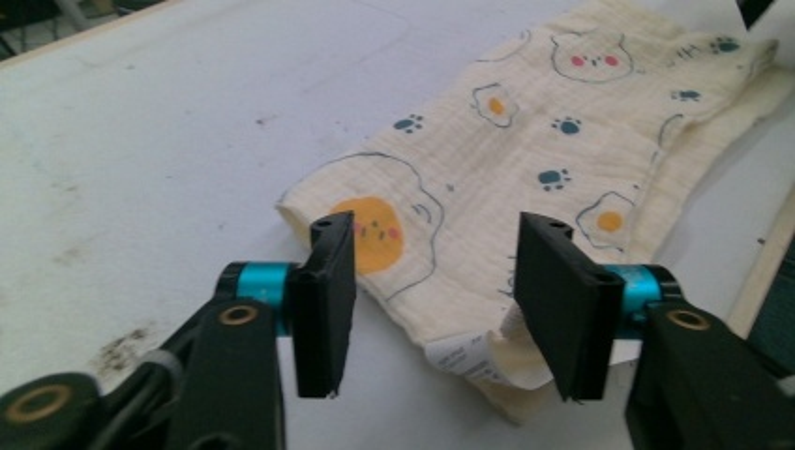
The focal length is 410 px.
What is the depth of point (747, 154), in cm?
21.6
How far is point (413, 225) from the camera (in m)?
0.19
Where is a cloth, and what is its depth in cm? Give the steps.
Pixel: (578, 130)
Edge pixels: (454, 81), (658, 246)
Size in the image = √((658 - 454)² + (246 - 81)²) = 262 px
Physical size ≈ 14.1 cm
Depth = focal length · physical size / size in the image = 410 · 14.1 / 262 = 22.1 cm
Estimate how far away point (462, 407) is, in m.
0.14
